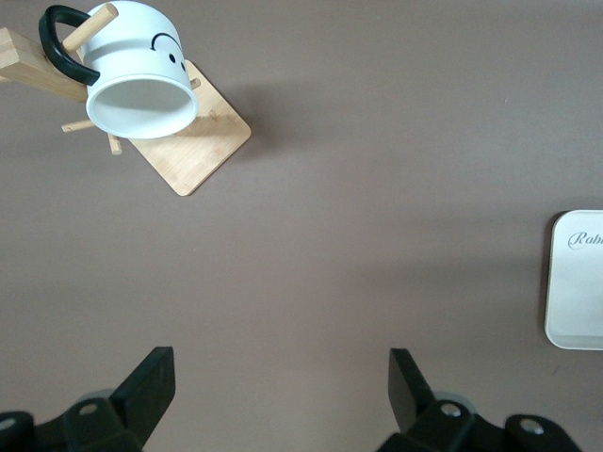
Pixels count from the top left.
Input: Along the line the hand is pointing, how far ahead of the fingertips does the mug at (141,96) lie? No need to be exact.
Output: 8 inches
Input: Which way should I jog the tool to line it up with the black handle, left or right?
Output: Left
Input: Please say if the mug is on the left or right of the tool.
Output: Left
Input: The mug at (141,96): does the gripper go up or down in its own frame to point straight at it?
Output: Up
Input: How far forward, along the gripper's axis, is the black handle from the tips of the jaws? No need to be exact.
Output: 6 inches
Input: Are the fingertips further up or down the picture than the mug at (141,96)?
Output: Down
